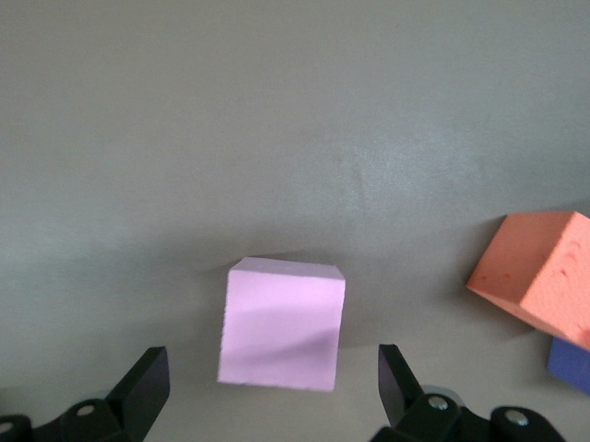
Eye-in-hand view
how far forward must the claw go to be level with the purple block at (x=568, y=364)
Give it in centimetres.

Looks like 6.0 centimetres.

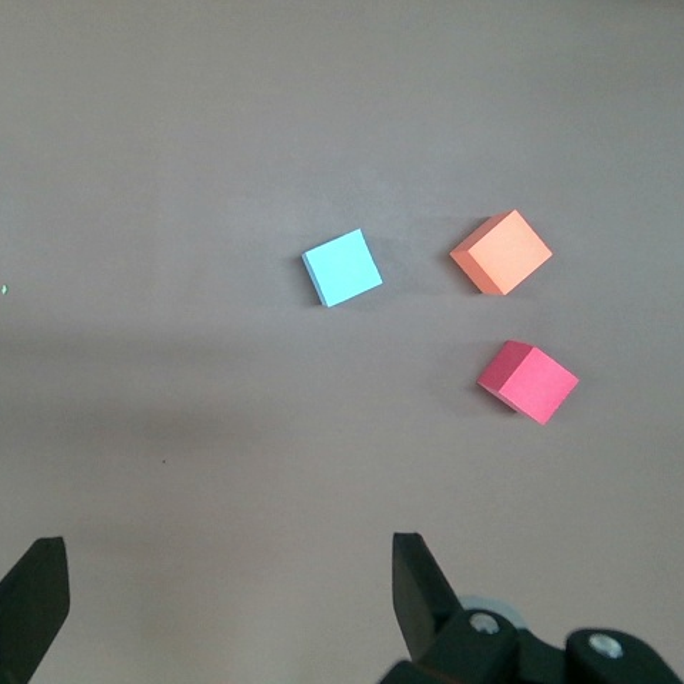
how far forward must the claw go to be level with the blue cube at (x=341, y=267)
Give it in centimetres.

Looks like 39.7 centimetres.

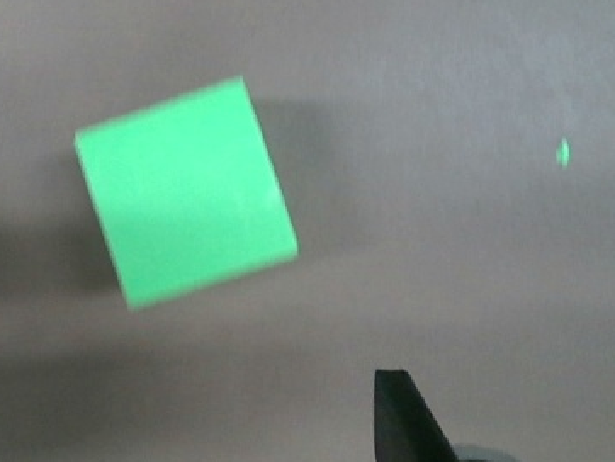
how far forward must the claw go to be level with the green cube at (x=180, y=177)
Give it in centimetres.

Looks like 5.6 centimetres.

